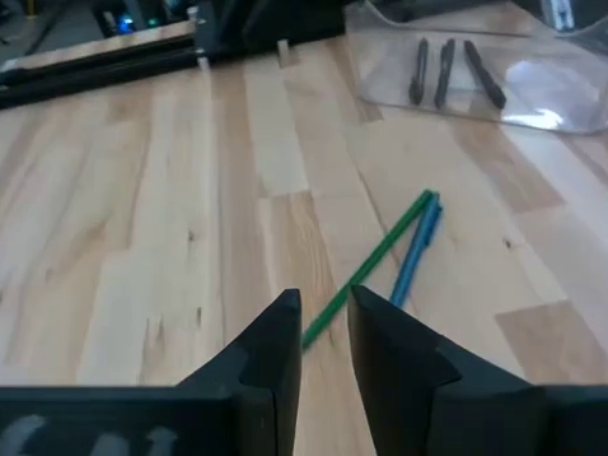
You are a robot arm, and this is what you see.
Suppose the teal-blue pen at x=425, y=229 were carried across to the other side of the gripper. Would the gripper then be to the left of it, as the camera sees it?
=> no
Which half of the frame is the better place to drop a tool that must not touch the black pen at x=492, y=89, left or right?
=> left
